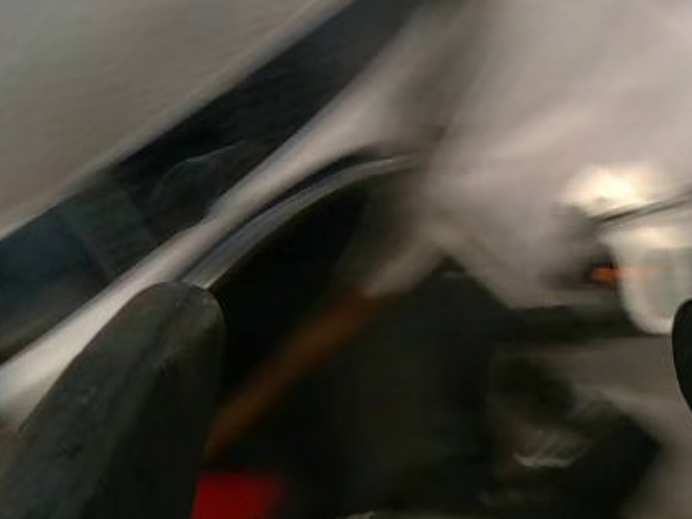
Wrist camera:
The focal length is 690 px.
From where the camera is, is the spot at pixel (x=284, y=62) the more distant one compared to the spot at pixel (x=193, y=318)? -> yes
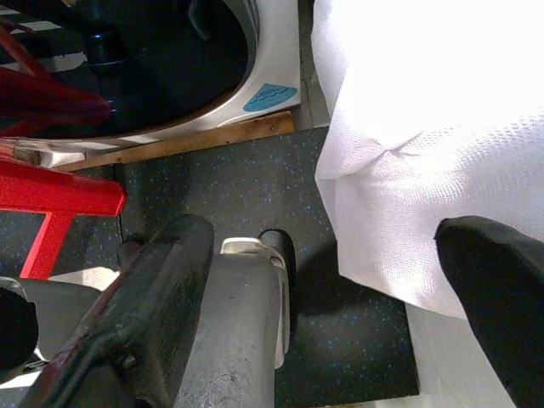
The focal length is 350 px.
From where the camera is, is the spot at pixel (x=427, y=196) the more distant one compared to the spot at pixel (x=484, y=346)? -> yes
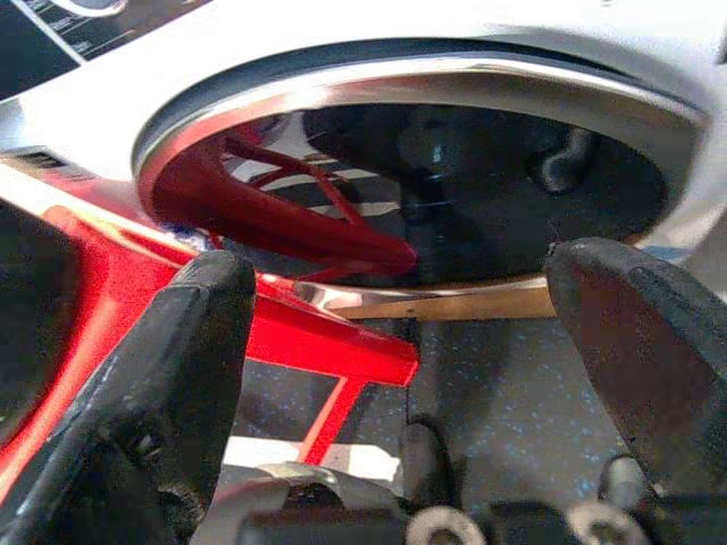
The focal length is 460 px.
From where the camera is, is the spot at pixel (x=536, y=112) the more distant one compared to the spot at pixel (x=26, y=425)? -> no
